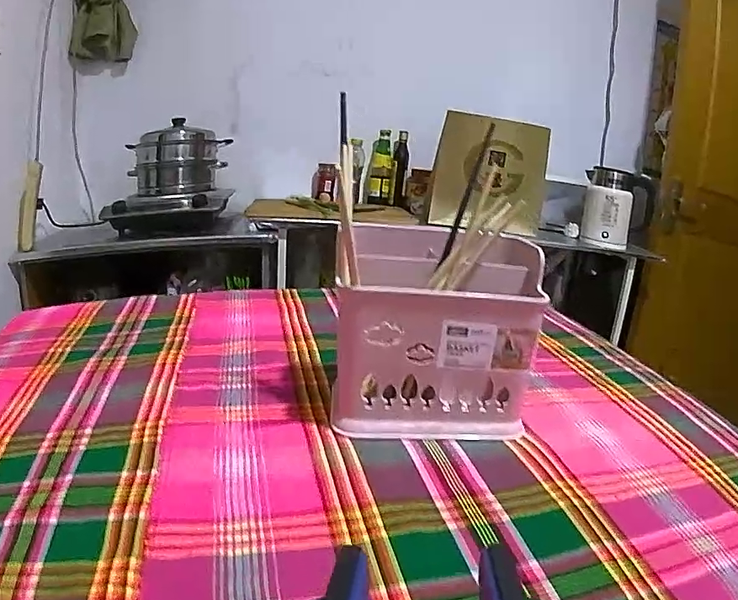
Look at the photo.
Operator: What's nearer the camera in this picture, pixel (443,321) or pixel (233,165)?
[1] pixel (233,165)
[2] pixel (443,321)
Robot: 2
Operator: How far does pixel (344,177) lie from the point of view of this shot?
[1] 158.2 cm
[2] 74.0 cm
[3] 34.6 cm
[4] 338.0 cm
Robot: 3
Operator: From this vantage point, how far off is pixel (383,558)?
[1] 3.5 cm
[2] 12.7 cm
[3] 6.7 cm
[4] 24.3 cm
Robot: 4
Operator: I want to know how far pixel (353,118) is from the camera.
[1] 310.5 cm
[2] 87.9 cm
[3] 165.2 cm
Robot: 3
